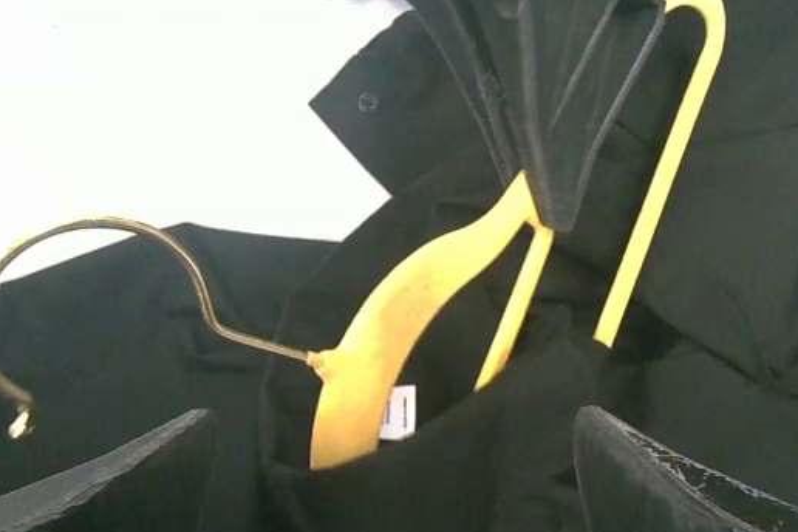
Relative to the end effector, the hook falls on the left.
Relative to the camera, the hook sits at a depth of 12.3 inches.
